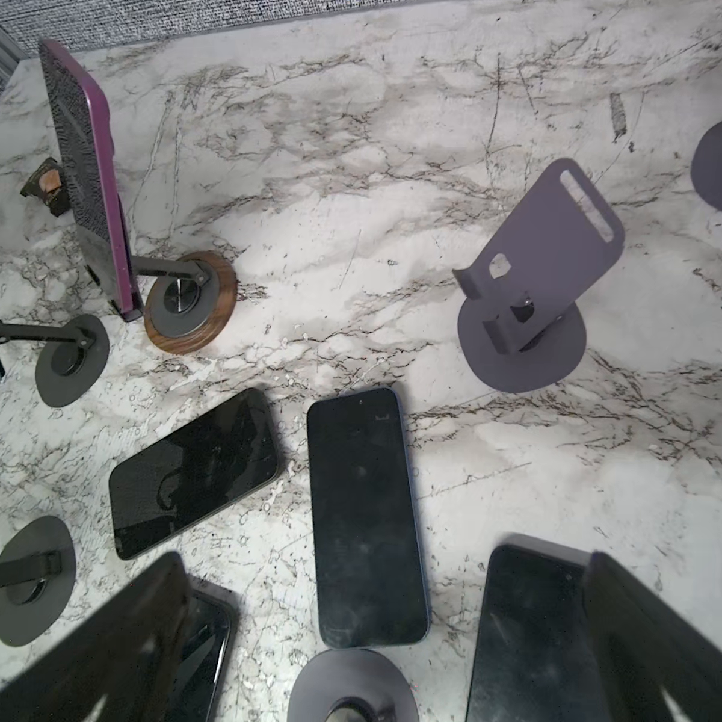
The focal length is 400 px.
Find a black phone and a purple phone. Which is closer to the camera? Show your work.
Black phone: at (370, 573), depth ≈ 25.6 cm
Purple phone: at (81, 116), depth ≈ 22.7 cm
Comparison: 22.7 < 25.6
Closer to the camera: purple phone
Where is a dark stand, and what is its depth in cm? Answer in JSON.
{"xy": [21, 577], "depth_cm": 30.2}
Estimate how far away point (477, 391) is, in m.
0.28
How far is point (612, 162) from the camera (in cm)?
31.5
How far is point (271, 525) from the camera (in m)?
0.29
